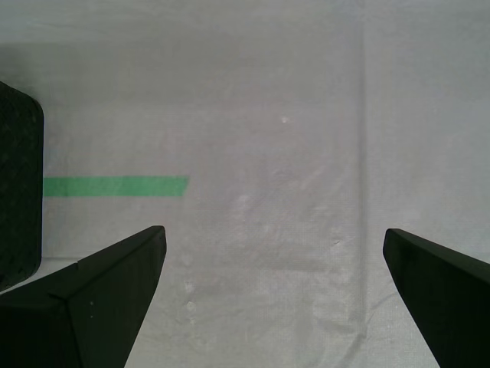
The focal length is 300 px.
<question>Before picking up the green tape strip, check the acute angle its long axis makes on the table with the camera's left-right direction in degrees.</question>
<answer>0</answer>
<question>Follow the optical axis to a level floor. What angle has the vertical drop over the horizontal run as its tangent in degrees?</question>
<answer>87</answer>
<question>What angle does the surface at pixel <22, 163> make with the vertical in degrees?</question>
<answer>3</answer>
